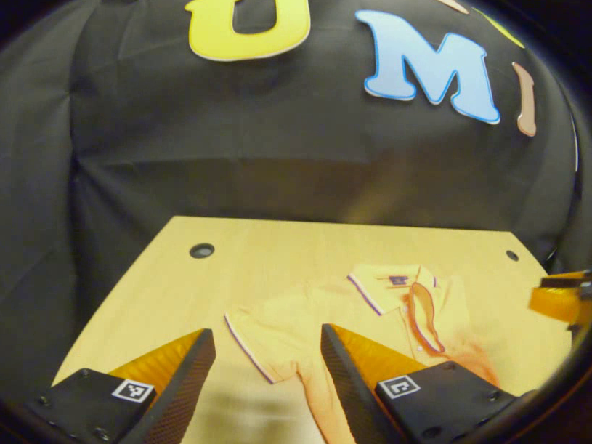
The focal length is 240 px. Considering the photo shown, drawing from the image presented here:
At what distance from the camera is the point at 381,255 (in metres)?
0.520

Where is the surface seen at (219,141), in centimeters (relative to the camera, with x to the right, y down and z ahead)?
(-18.2, -22.8, 51.8)

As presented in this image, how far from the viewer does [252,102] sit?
1.557 feet

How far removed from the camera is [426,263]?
493mm

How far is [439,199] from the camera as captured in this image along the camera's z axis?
591 millimetres

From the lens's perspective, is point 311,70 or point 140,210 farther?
point 140,210

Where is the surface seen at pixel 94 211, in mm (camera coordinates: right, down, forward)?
(-707, -51, 595)

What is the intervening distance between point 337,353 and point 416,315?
31.0cm

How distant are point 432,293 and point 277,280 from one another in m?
0.306

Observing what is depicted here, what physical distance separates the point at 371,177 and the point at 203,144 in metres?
0.437

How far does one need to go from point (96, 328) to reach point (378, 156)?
0.741 m

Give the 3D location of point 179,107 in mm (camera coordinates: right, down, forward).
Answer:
(-281, -335, 466)

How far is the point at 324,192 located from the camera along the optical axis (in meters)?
0.590

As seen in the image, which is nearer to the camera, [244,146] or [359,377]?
[359,377]

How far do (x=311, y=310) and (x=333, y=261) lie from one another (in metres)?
0.157

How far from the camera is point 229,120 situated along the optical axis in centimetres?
49.3

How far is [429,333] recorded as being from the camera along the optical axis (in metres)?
0.292

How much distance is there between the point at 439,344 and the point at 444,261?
0.971ft

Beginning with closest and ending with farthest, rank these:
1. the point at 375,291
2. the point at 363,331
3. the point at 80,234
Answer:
the point at 363,331 < the point at 375,291 < the point at 80,234

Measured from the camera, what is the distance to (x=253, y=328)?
12.58 inches

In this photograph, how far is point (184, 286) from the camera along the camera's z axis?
0.388 meters

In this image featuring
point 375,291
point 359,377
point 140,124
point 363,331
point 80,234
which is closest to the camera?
point 359,377

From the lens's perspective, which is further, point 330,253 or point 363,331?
point 330,253
